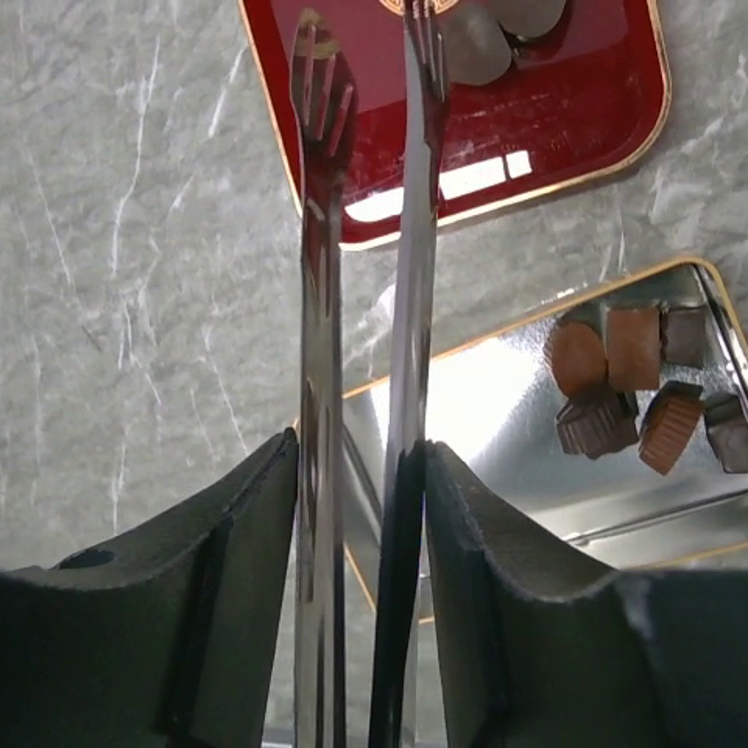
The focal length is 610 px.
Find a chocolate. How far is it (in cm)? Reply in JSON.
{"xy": [631, 328], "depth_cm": 26.0}
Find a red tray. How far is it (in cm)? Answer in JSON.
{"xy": [580, 108], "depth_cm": 26.2}
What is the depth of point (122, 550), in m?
0.079
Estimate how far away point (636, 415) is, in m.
0.272
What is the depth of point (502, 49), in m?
0.249
